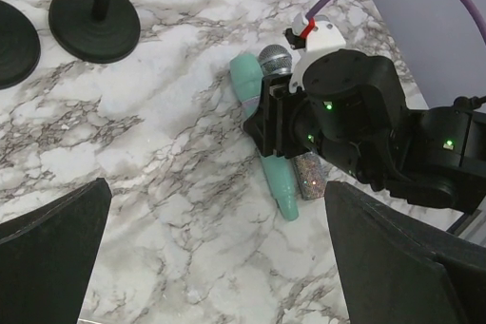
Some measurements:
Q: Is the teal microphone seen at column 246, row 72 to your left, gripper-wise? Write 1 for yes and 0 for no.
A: 0
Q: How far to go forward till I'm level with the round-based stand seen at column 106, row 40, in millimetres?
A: ~312 mm
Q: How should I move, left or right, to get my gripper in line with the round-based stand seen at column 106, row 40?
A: left
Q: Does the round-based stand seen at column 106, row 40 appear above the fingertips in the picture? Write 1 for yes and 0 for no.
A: 1
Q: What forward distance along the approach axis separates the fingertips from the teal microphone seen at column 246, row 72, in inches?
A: ~12.7 in
